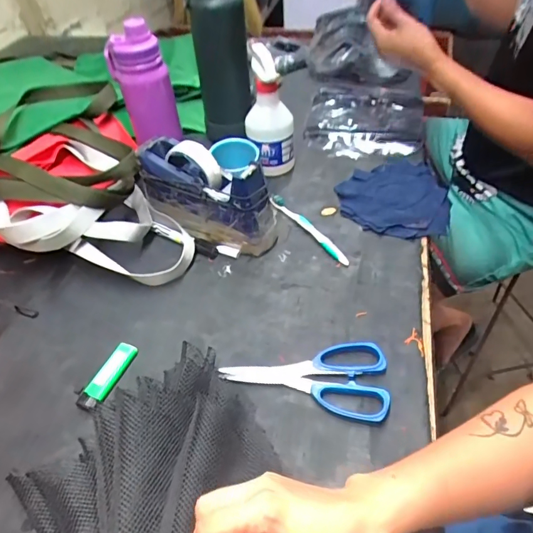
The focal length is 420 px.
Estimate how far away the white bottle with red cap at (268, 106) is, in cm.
67.0
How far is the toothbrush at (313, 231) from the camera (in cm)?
60.7
